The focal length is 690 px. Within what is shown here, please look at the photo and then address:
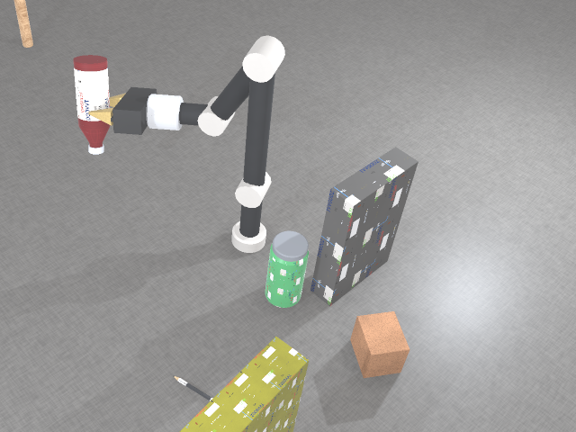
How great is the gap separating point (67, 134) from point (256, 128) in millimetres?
638

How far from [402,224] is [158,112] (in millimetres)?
600

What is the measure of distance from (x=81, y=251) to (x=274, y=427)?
631mm

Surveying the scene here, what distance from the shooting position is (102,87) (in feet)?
4.298

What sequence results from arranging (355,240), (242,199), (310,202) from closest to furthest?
(355,240)
(242,199)
(310,202)

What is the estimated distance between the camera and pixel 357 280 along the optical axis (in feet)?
4.595

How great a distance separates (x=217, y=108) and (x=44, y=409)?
0.611m

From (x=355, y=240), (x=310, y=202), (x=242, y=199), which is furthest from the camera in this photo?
(x=310, y=202)

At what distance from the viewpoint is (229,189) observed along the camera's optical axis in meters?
1.577

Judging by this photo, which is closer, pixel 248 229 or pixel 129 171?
pixel 248 229

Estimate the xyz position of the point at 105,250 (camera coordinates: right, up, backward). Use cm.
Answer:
(-37.4, -7.1, -141.2)

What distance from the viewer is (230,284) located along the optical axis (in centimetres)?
138.2

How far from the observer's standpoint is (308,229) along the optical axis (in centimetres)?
151.4

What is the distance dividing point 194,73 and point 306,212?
592 mm

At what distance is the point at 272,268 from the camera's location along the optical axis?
1.288 metres

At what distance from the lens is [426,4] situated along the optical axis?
2.305 m

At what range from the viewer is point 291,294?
1.322 metres

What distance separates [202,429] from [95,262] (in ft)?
2.068

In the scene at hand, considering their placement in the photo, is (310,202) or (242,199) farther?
(310,202)

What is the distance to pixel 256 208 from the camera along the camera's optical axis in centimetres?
137.4

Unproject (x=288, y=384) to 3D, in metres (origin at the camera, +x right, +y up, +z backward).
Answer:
(0.001, -0.225, -0.918)

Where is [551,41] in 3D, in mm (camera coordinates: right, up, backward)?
(846, 560, -2211)

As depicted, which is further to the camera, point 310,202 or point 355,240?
point 310,202
